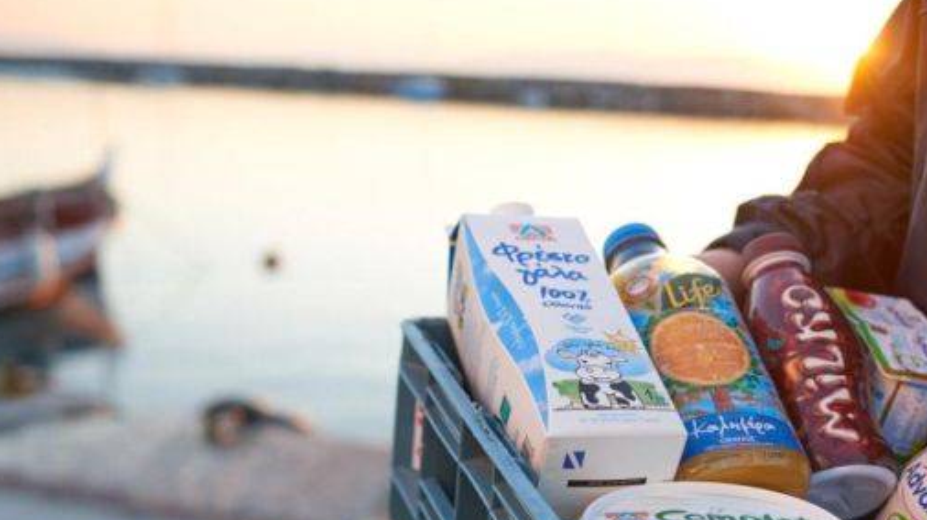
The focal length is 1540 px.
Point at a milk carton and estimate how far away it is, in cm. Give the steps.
Location: (559, 357)
Edge pixels: (479, 215), (625, 482)
Size in pixels = sqrt((625 - 479)**2 + (482 - 215)**2) = 304 px
Physical size ~ 15.4 cm
Depth = focal length * physical size / size in pixels = 1540 * 15.4 / 304 = 78.0 cm
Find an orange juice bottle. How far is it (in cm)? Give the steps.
Location: (706, 365)
Edge pixels: (629, 226), (775, 489)
Size in pixels = sqrt((775 - 629)**2 + (489 - 226)**2) = 301 px
Physical size ~ 16.0 cm
Depth = focal length * physical size / size in pixels = 1540 * 16.0 / 301 = 81.9 cm
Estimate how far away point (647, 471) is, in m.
0.759
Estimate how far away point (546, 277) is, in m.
0.823
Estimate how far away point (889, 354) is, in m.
0.872
